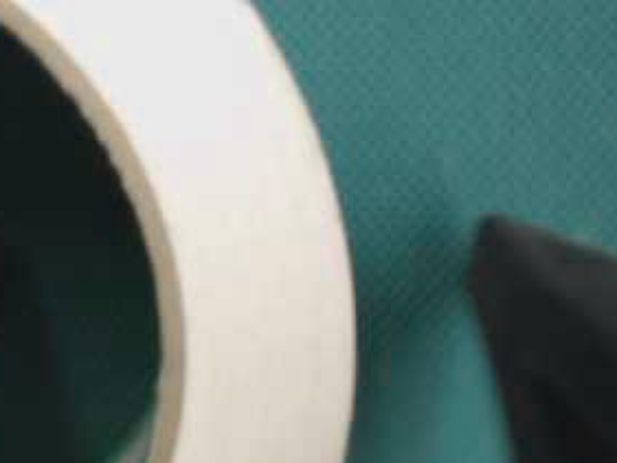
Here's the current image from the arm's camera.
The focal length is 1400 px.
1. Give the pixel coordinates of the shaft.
not found
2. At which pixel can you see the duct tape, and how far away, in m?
[238, 341], 0.122 metres
